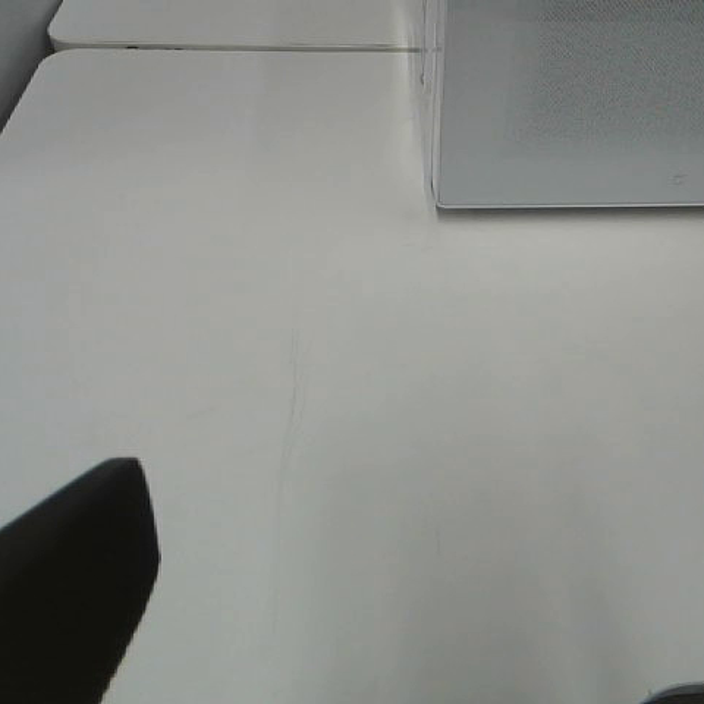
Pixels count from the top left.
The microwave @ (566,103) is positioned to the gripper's right.
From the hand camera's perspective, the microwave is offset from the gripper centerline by 4 cm up.
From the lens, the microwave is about 48 cm away.
